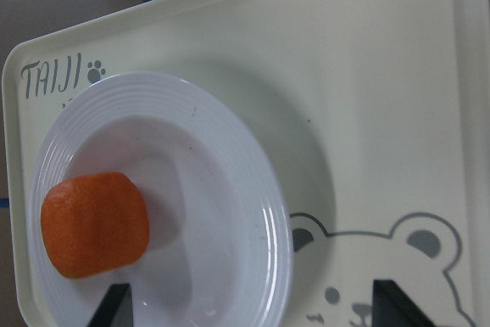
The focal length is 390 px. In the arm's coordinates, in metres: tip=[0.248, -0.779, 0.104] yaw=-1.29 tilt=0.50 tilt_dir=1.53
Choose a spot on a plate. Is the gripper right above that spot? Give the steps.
Plate: at (210, 280)
Spot straight below the gripper: (311, 244)
Error right in the picture ≈ -0.074 m
Error up in the picture ≈ -0.032 m
Picture right, in the arm's axes = (cos(yaw), sin(yaw)) = (cos(-1.29), sin(-1.29)) = (0.277, -0.961)
Picture up, in the arm's axes = (-sin(yaw), cos(yaw)) = (0.961, 0.277)
Move = error right × picture right + error up × picture up = -0.074 × (0.277, -0.961) + (-0.032) × (0.961, 0.277) = (-0.051, 0.062) m
New position = tip + move = (0.248, -0.779) + (-0.051, 0.062) = (0.197, -0.717) m
Length of the move = √((-0.051)² + 0.062²) = 0.080 m
Lined up (within 0.02 m)? 0.080 ≥ 0.02, so no
